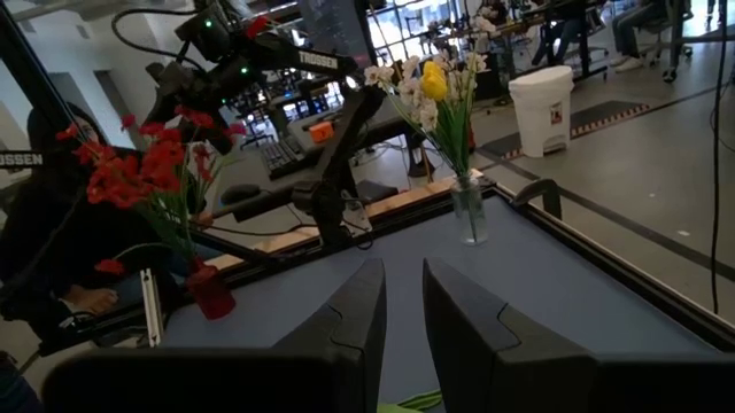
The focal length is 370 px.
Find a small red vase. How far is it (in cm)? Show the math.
Pixel: (208, 288)
Opposite edges: (194, 264), (224, 316)
Size in pixels = √((224 - 194)² + (316 - 264)²) = 60 px
Real size ≈ 11.3 cm
Depth = focal length × real size / size in pixels = 370 × 11.3 / 60 = 69.7 cm
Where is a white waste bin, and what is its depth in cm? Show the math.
Pixel: (542, 87)
Opposite edges: (538, 71), (556, 148)
Size in pixels = √((556 - 538)² + (148 - 71)²) = 79 px
Real size ≈ 62.8 cm
Depth = focal length × real size / size in pixels = 370 × 62.8 / 79 = 294.1 cm
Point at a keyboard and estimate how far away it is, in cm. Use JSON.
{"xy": [284, 155], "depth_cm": 125.0}
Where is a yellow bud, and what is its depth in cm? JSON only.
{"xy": [432, 82], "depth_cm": 51.6}
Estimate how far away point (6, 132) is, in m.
3.666
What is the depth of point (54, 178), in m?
0.668
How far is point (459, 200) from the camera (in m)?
0.666
